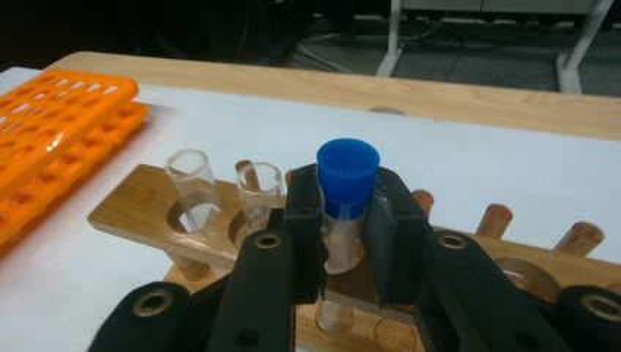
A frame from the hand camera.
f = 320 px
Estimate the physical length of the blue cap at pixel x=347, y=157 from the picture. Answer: About 21 millimetres
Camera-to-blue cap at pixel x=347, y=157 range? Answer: About 74 millimetres
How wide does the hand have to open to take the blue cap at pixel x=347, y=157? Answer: About 13 millimetres
